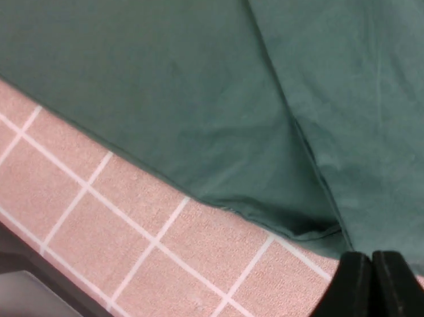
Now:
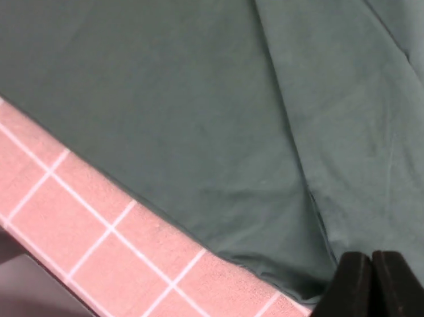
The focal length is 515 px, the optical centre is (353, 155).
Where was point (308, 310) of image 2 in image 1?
[303, 255]
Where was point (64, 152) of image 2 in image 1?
[36, 110]
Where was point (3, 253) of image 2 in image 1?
[3, 267]
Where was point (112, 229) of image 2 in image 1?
[88, 187]
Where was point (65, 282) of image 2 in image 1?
[41, 251]
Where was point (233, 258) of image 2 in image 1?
[216, 201]
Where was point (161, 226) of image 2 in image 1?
[139, 177]
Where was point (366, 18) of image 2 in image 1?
out of view
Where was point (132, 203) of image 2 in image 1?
[108, 156]
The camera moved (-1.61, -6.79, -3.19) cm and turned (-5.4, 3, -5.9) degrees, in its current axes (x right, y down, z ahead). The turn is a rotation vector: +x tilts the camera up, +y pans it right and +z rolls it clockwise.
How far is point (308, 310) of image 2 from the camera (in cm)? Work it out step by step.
In image 1: (303, 255)
Lens distortion: small
With the camera's turn undone = (303, 255) rotated by (5.4, -3, 5.9) degrees = (269, 199)
Disparity in y = 199 − 310 = -111 px
Pixels from centre = 199 − 155 = 44 px
Depth = (focal length × move down − pixels from centre × move ahead) ÷ disparity = (515 × (-6.79) − 44 × (-3.19)) ÷ (-111) = (-3496.85 − (-140.36)) ÷ (-111) = -3356.49 ÷ (-111) = 30.2 cm
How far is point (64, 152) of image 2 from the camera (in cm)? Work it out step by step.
In image 1: (36, 110)
Lens distortion: small
With the camera's turn undone = (36, 110) rotated by (5.4, -3, 5.9) degrees = (1, 22)
Disparity in y = 22 − 152 = -130 px
Pixels from centre = 22 − 155 = -133 px
Depth = (focal length × move down − pixels from centre × move ahead) ÷ disparity = (515 × (-6.79) − (-133) × (-3.19)) ÷ (-130) = (-3496.85 − 424.27) ÷ (-130) = -3921.12 ÷ (-130) = 30.2 cm
